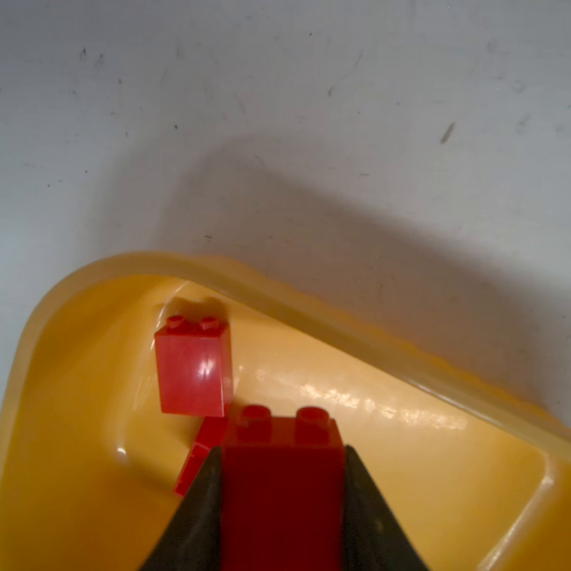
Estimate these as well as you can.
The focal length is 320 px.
how wide would u say the small red lego @ (191, 346) is

0.034 meters.

Distance of the small red lego @ (191, 346) from the lens?

0.145 meters.

